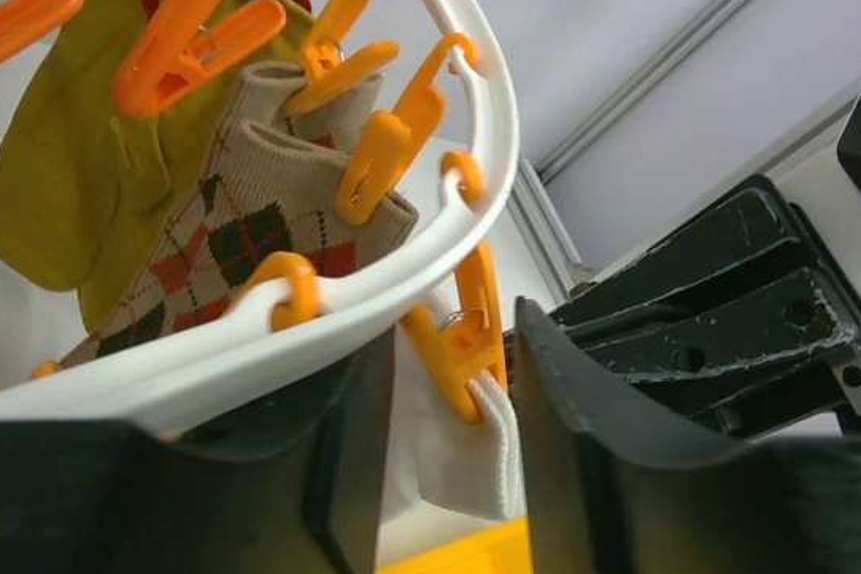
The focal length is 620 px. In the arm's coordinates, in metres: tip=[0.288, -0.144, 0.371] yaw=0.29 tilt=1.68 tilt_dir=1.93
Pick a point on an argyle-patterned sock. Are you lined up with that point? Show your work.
Argyle-patterned sock: at (259, 202)
Spot straight below the gripper: below the picture
Offset right in the picture ≈ -0.045 m
Offset up in the picture ≈ 0.045 m
Picture right, in the arm's axes = (cos(yaw), sin(yaw)) = (cos(0.29), sin(0.29)) = (0.958, 0.286)
Picture up, in the arm's axes = (-sin(yaw), cos(yaw)) = (-0.286, 0.958)
Move = offset right × picture right + offset up × picture up = -0.045 × (0.958, 0.286) + 0.045 × (-0.286, 0.958) = (-0.056, 0.030) m
Target = tip + move = (0.288, -0.144) + (-0.056, 0.030) = (0.232, -0.114) m
Distance to move = √((-0.056)² + 0.030²) = 0.064 m
Lined up (within 0.02 m)? 0.064 ≥ 0.02, so no
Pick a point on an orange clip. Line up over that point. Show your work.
Orange clip: at (175, 56)
Spot straight below the gripper: below the picture
Offset right in the picture ≈ -0.084 m
Offset up in the picture ≈ 0.070 m
Picture right, in the arm's axes = (cos(yaw), sin(yaw)) = (cos(0.29), sin(0.29)) = (0.958, 0.286)
Picture up, in the arm's axes = (-sin(yaw), cos(yaw)) = (-0.286, 0.958)
Move = offset right × picture right + offset up × picture up = -0.084 × (0.958, 0.286) + 0.070 × (-0.286, 0.958) = (-0.100, 0.043) m
Target = tip + move = (0.288, -0.144) + (-0.100, 0.043) = (0.188, -0.101) m
Distance to move = √((-0.100)² + 0.043²) = 0.109 m
Lined up to begin with (within 0.02 m)? 0.109 ≥ 0.02, so no
